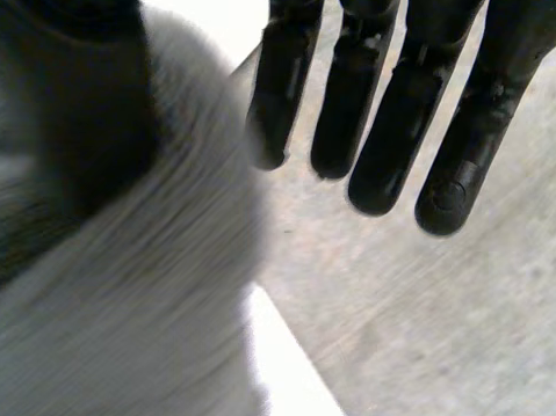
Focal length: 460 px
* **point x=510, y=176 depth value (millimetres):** 646
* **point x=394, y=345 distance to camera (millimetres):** 674
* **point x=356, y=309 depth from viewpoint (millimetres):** 719
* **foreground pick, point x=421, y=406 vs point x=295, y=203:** point x=421, y=406
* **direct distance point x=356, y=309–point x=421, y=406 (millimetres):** 169
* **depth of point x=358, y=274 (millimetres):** 732
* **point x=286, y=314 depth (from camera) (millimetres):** 783
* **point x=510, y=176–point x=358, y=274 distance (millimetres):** 270
